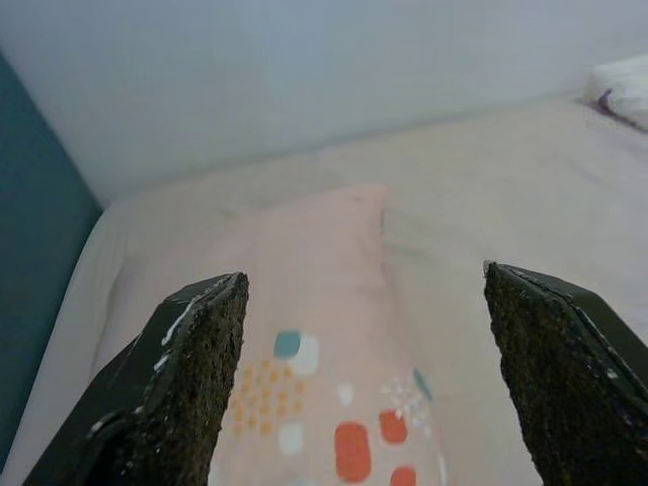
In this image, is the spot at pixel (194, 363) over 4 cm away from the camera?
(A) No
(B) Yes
B
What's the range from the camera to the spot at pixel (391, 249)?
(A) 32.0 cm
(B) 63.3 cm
B
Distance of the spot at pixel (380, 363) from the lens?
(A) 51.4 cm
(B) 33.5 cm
B
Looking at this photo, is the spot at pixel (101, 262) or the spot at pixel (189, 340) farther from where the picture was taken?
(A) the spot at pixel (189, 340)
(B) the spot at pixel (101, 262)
B
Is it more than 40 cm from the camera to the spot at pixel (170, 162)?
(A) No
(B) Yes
B
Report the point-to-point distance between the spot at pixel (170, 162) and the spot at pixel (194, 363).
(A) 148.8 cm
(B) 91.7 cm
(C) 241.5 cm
B
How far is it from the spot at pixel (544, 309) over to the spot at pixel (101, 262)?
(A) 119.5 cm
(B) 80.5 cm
B
